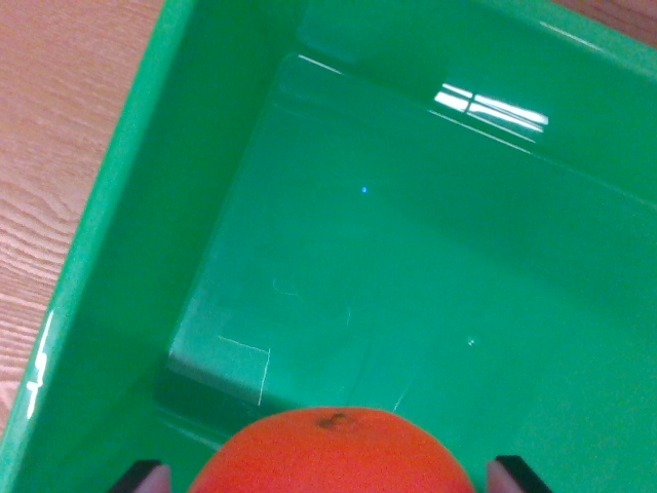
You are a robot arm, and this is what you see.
### What distance separates the surface at x=576, y=53 from the camera, in centimetres? Number only.
25.3

### Taking depth into account, what's the distance between the surface at x=219, y=461 and the surface at x=506, y=212, in centimetres? Number only.
28.7

### Depth estimate for the surface at x=94, y=319, please. In centimetres, please. Number only.
27.3

### Roughly how much farther back than the surface at x=219, y=461 is the surface at x=480, y=89, in centimetres? Number only.
19.3

### So which is further, the surface at x=506, y=212 or the surface at x=103, y=319?
surface at x=506, y=212

